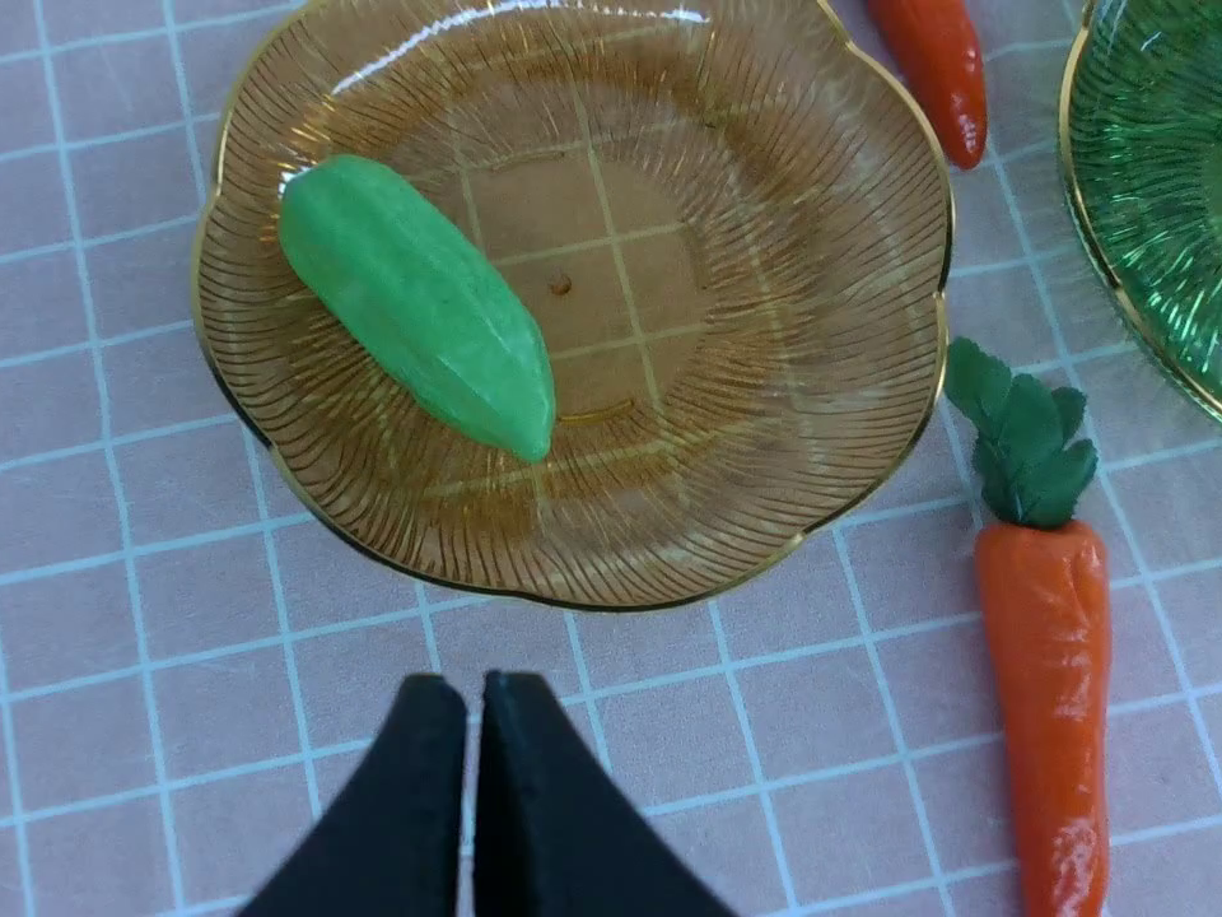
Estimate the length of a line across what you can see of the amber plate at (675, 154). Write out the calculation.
Physical size: about 24.3 cm
Opposite edges: (194, 305), (942, 305)
Size in the image = 942 - 194 = 748 px
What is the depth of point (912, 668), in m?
0.381
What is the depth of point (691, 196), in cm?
41.7
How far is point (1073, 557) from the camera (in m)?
0.355
